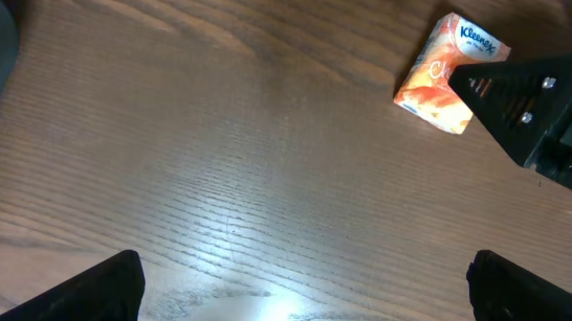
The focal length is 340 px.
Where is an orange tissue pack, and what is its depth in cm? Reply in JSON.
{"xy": [460, 44], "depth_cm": 24.0}
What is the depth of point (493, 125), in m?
0.204
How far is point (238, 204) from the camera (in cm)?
26.9
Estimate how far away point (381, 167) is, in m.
0.276
